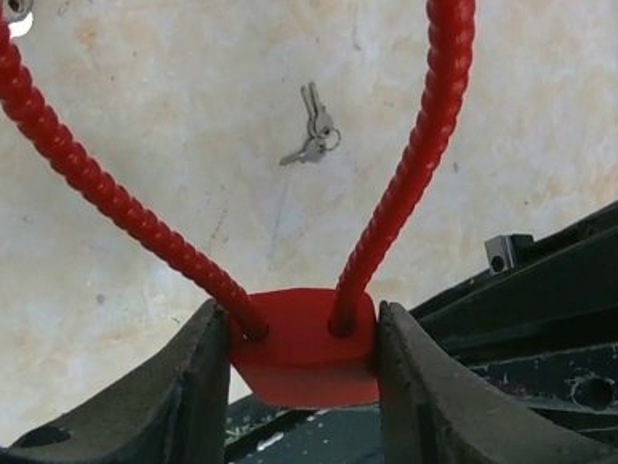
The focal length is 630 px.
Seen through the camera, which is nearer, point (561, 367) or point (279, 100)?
point (561, 367)

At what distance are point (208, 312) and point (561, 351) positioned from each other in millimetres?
92

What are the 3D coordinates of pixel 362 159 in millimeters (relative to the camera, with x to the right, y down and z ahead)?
(33, -45, 393)

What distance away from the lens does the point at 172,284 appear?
325 millimetres

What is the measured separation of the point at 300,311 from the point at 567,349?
7.5 centimetres

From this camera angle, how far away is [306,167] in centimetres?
36.8

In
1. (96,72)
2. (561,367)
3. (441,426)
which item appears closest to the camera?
(441,426)

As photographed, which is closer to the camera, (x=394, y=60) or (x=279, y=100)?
(x=279, y=100)

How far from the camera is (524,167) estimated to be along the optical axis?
494 mm

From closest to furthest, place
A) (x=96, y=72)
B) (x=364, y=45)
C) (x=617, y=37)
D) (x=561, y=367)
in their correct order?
1. (x=561, y=367)
2. (x=96, y=72)
3. (x=364, y=45)
4. (x=617, y=37)

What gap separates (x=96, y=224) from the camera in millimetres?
298

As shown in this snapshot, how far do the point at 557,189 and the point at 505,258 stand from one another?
0.33 metres

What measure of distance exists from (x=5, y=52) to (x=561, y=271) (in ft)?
0.46

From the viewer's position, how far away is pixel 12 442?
0.934 feet

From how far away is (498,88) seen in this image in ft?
1.52

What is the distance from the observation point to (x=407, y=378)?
99 millimetres

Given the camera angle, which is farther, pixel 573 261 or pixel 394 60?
pixel 394 60

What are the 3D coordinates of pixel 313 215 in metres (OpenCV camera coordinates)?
(0.002, -0.010, 0.375)

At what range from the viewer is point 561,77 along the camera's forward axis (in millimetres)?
511

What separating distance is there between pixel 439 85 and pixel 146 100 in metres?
0.25

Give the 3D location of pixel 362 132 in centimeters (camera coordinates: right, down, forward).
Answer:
(3.3, -6.2, 39.0)

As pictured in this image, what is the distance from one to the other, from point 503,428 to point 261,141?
285 mm

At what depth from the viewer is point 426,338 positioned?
119 mm
